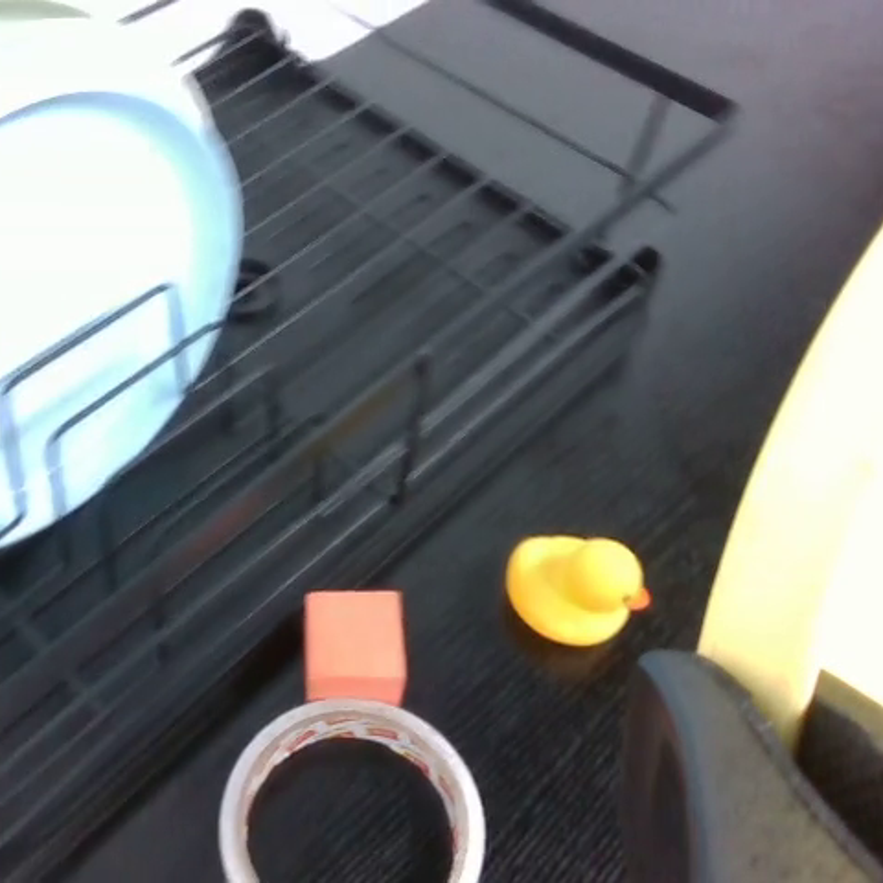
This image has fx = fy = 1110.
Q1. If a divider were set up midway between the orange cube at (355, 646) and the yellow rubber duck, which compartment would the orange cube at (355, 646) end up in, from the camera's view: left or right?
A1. left

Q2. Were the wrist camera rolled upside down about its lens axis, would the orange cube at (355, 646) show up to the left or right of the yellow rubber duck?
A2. right

